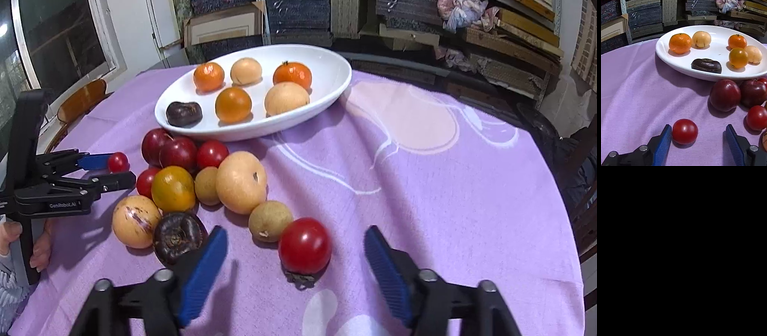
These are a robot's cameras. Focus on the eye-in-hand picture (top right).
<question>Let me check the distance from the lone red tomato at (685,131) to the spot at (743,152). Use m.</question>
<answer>0.059 metres</answer>
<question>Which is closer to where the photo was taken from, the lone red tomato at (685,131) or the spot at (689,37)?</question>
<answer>the lone red tomato at (685,131)</answer>
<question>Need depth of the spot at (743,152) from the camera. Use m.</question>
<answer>0.061 metres</answer>
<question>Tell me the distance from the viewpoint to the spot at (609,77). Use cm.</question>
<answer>21.7 centimetres</answer>
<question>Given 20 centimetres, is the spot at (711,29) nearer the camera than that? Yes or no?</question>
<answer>no</answer>
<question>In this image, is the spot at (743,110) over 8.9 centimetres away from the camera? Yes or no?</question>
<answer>yes</answer>
